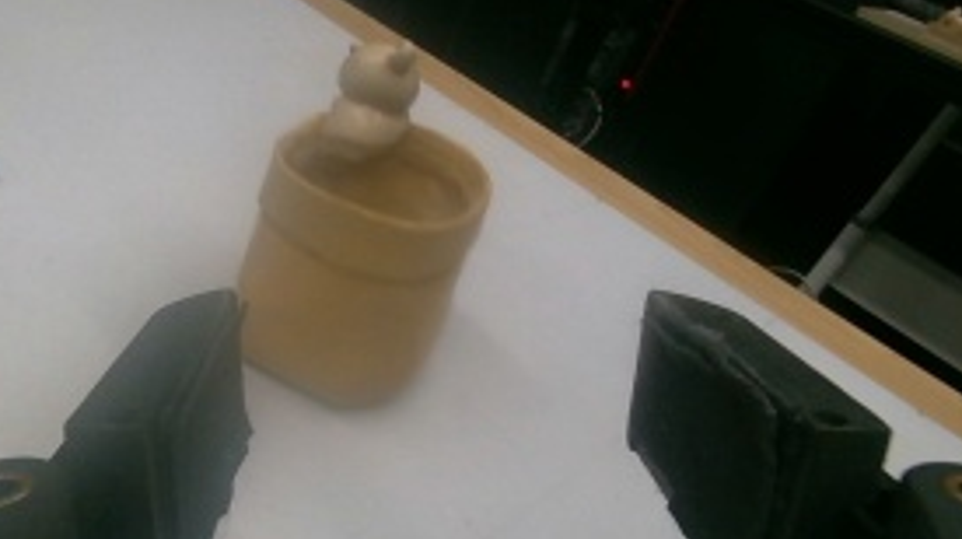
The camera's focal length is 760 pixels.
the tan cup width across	6.2 cm
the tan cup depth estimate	21.1 cm
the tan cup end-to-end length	8.8 cm
